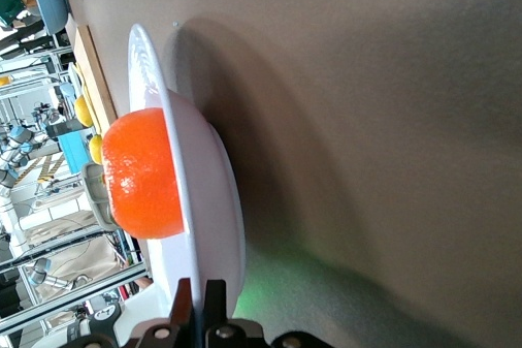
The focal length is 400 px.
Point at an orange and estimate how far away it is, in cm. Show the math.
Position in the image: (137, 159)
Opposite edges: (129, 114), (151, 238)
Span in the image = sqrt((151 - 129)^2 + (238 - 114)^2) = 126 px
True span: about 6.6 cm
Depth = focal length * true span / span in the image = 400 * 6.6 / 126 = 21.0 cm
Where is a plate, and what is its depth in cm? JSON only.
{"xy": [205, 252], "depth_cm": 15.1}
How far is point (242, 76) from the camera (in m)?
0.173
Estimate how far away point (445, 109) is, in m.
0.085
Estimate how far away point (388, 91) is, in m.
0.099
